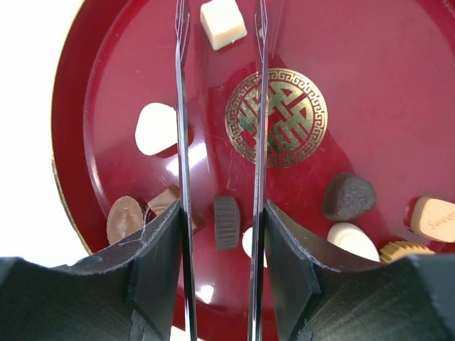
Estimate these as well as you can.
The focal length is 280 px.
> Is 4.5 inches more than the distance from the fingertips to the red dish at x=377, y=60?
no
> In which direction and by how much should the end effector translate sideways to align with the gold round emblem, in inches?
right by 2
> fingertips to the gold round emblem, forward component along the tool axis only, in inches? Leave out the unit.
3
